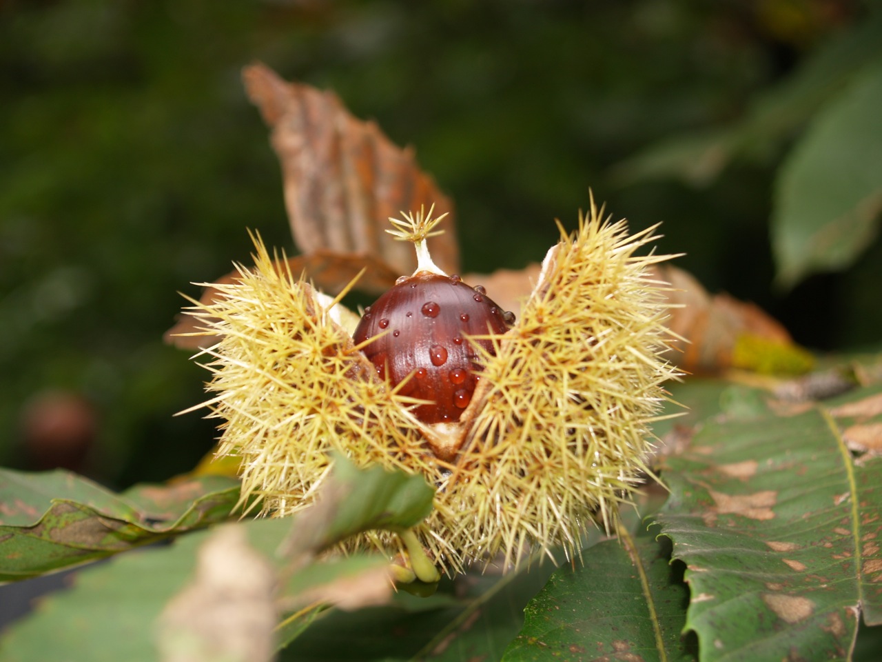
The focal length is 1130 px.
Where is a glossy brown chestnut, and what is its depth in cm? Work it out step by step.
Location: (431, 340)
Edges: (421, 273), (446, 421)
Size in pixels = √((446 − 421)² + (421 − 273)²) = 150 px
Real size ≈ 2.7 cm
Distance from the camera = focal length × real size ÷ size in pixels = 1130 × 2.7 ÷ 150 = 20.3 cm
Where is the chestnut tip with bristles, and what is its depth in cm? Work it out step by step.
Location: (419, 236)
Edges: (410, 212), (431, 273)
Size in pixels = √((431 − 410)² + (273 − 212)²) = 65 px
Real size ≈ 1.3 cm
Distance from the camera = focal length × real size ÷ size in pixels = 1130 × 1.3 ÷ 65 = 22.6 cm
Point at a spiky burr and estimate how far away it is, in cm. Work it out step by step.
Location: (509, 418)
Edges: (205, 403), (664, 393)
Size in pixels = √((664 − 205)² + (403 − 393)²) = 459 px
Real size ≈ 8.1 cm
Distance from the camera = focal length × real size ÷ size in pixels = 1130 × 8.1 ÷ 459 = 19.9 cm
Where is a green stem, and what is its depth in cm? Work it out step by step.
Location: (419, 558)
Edges: (403, 530), (433, 583)
Size in pixels = √((433 − 403)² + (583 − 530)²) = 61 px
Real size ≈ 1.0 cm
Distance from the camera = focal length × real size ÷ size in pixels = 1130 × 1.0 ÷ 61 = 18.5 cm
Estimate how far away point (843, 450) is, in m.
0.23
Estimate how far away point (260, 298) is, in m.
0.21
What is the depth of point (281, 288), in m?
0.21
